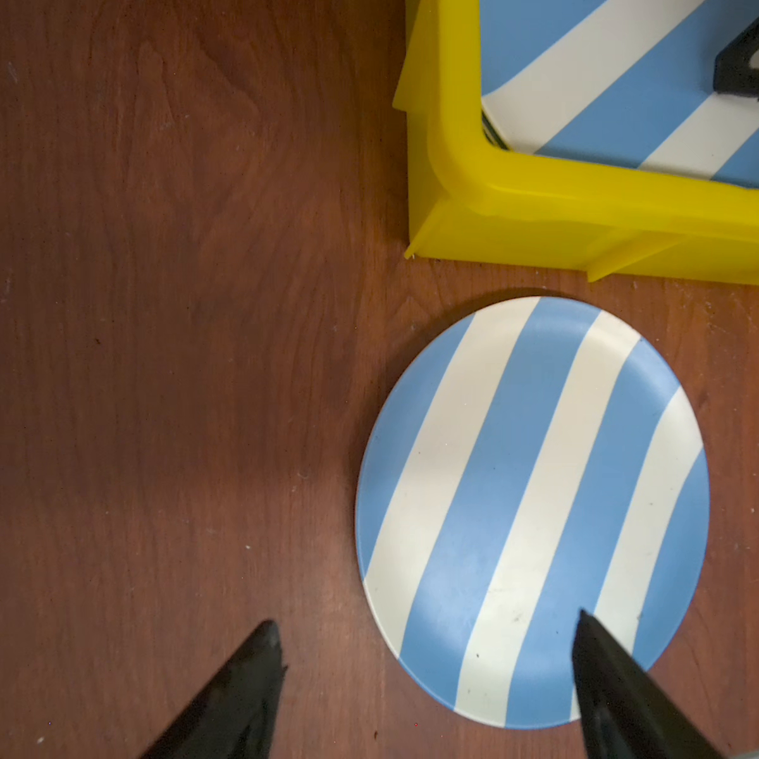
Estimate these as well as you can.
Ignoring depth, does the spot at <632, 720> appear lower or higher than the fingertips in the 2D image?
lower
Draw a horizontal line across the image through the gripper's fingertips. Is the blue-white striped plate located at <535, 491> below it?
no
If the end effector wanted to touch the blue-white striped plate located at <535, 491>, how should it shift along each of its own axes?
0.058 meters to the right; 0.056 meters down; 0.117 meters forward
